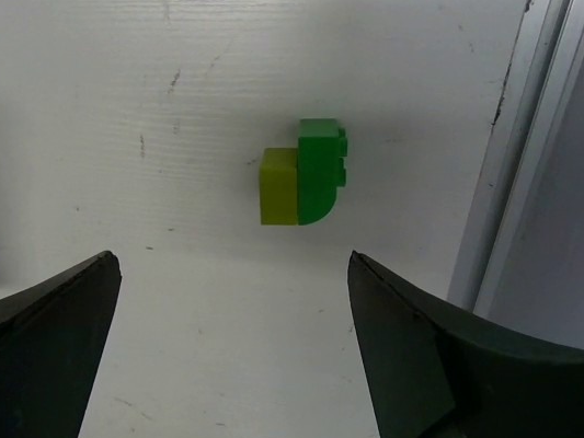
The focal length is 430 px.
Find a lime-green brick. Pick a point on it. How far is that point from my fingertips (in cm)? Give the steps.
Where the fingertips would meet: pixel (232, 262), depth ≈ 14.9 cm
Lime-green brick: pixel (278, 163), depth ≈ 21.5 cm
Ahead = object depth − fingertip depth = 21.5 − 14.9 = 6.6 cm
Right of the fingertips ≈ 2.0 cm
Down from the fingertips ≈ -4.2 cm
Distance = √(ahead² + right² + down²) = √(6.6² + 2.0² + (-4.2)²) = 8.1 cm
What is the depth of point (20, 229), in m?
0.29
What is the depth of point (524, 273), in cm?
25.3
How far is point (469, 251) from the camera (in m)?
0.26
